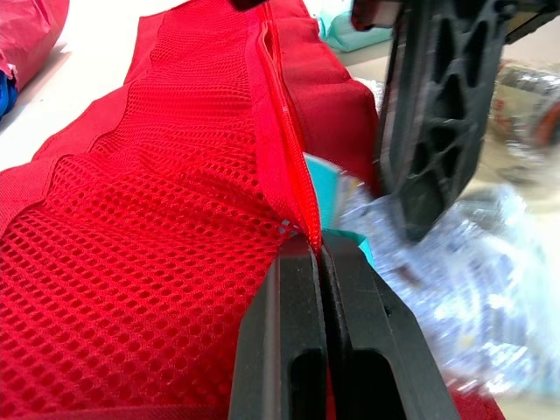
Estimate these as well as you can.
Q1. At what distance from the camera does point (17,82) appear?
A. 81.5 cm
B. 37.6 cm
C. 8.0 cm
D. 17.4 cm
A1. B

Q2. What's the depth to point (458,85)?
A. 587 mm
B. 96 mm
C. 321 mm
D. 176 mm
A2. B

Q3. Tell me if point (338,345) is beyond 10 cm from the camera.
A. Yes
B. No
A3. B

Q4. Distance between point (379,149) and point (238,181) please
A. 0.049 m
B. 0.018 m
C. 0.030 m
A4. A

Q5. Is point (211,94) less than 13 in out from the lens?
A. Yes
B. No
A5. A

